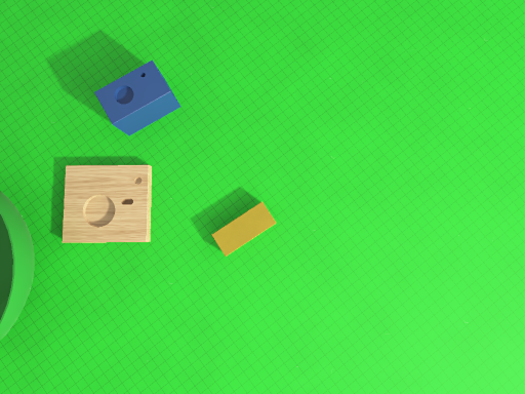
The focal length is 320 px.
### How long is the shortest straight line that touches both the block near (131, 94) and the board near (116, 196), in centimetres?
3.9 cm

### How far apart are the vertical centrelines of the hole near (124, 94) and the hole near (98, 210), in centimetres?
13.5 cm

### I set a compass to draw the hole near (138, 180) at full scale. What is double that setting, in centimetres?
0.9 cm

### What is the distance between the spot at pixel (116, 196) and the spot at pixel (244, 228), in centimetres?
15.9 cm

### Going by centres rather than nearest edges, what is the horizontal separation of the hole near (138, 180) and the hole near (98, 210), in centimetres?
5.8 cm

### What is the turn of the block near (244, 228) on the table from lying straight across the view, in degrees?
33°

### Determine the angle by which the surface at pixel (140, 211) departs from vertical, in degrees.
90°

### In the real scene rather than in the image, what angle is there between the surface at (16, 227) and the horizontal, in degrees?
84°

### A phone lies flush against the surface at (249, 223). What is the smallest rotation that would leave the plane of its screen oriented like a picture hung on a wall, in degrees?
90°

